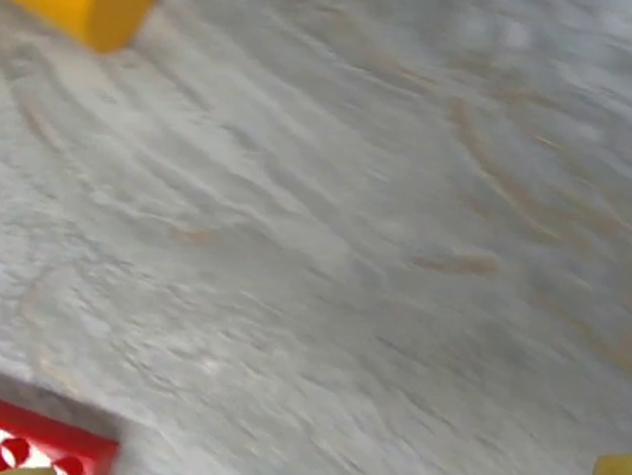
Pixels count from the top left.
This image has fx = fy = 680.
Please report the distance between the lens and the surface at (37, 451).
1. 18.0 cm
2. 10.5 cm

1

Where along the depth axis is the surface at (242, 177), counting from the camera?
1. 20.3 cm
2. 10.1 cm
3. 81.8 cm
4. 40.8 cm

1

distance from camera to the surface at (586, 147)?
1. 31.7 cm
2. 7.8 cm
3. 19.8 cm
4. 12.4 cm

3

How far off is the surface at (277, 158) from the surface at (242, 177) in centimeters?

1.2 cm

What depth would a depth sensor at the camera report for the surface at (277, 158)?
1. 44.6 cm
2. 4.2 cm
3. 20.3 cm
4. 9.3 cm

3

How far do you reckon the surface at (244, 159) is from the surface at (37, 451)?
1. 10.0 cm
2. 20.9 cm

1

